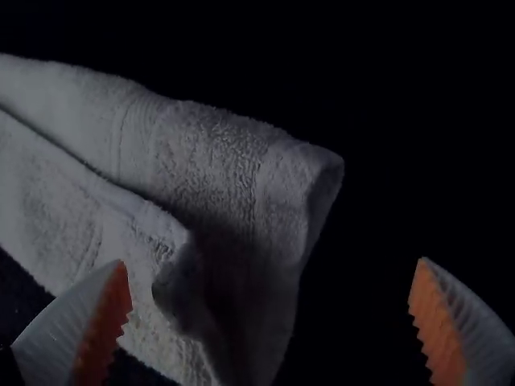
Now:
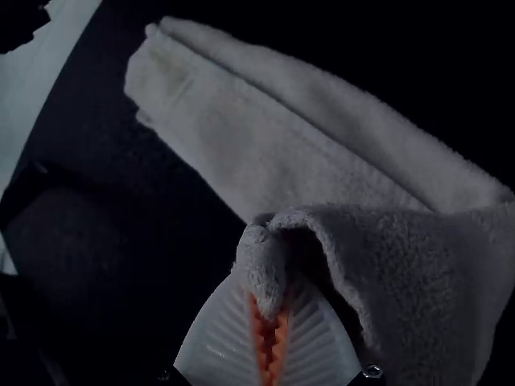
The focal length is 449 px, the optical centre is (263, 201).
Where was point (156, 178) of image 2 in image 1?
out of view
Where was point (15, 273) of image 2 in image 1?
out of view
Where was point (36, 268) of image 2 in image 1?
out of view
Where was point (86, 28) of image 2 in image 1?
out of view
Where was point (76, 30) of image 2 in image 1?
out of view
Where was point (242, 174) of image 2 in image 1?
out of view
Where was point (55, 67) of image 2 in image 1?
out of view
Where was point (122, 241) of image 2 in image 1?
out of view
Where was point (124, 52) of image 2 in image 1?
out of view
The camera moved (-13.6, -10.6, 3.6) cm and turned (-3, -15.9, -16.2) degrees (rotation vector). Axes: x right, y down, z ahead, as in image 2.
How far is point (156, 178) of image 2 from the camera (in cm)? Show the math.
Same point in image 1: out of view, so can't triangulate
Depth by eye ≈ 34.0 cm
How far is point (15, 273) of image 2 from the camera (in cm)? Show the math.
Same point in image 1: out of view, so can't triangulate
Depth by eye ≈ 46.9 cm
